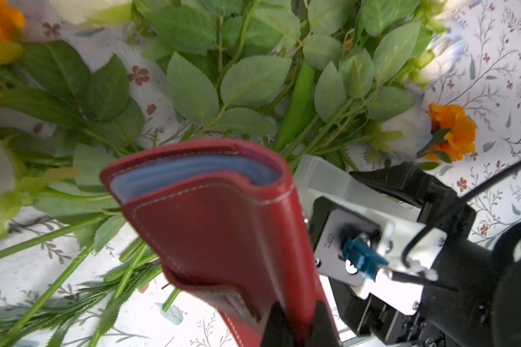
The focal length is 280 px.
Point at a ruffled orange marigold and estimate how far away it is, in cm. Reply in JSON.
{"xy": [449, 119], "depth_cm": 33.0}
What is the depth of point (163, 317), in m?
0.245
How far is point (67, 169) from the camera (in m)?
0.203
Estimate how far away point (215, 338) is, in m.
0.261
